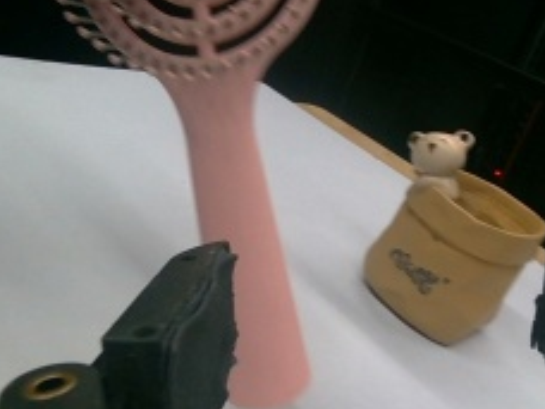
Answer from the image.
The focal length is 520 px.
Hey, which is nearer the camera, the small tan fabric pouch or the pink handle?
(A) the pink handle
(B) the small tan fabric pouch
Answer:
A
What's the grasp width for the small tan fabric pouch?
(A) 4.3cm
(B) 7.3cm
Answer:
B
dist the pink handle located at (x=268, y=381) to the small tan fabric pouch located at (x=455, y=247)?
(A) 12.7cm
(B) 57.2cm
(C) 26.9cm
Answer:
A
